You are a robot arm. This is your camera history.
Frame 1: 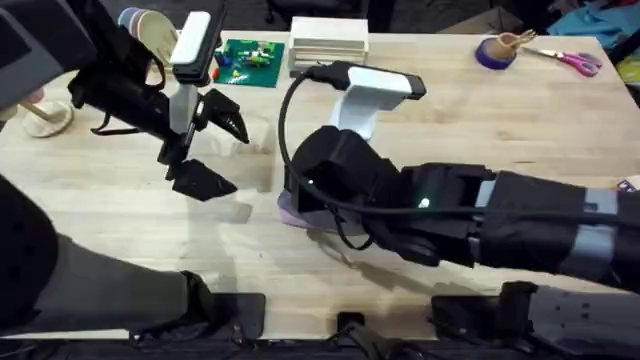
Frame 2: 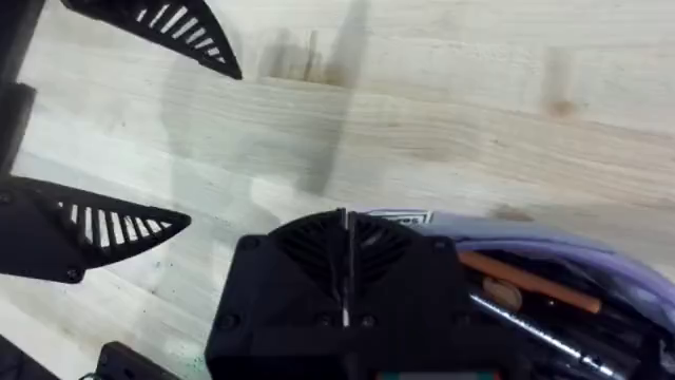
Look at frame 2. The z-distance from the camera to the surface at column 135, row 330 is 38.3 centimetres.
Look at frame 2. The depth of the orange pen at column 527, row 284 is 21.8 centimetres.
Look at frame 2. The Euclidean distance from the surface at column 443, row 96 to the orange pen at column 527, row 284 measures 14.3 centimetres.
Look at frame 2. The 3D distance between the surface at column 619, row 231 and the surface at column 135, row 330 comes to 42.0 centimetres.
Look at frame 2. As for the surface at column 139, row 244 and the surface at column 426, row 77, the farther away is the surface at column 426, row 77.
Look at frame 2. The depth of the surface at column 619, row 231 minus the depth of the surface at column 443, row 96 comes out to -5.3 centimetres.
